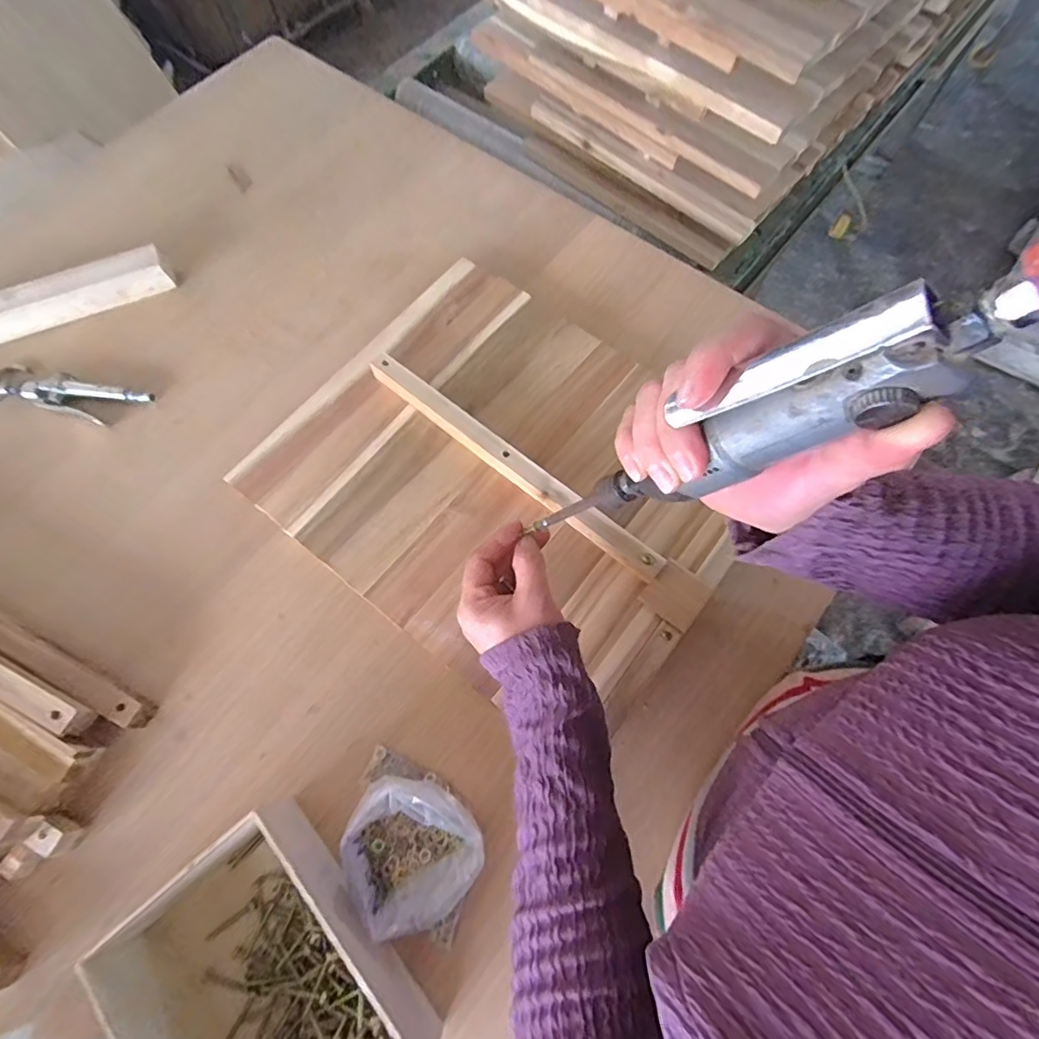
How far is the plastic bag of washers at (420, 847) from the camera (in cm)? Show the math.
Edge pixels: (383, 747), (383, 941)
Physical span ≈ 14.0 cm
Apparent span = 941 - 747 = 194 px
Focal length ≈ 560 px
Depth = focal length × physical span / apparent span = 560 × 14.0 / 194 = 40.4 cm
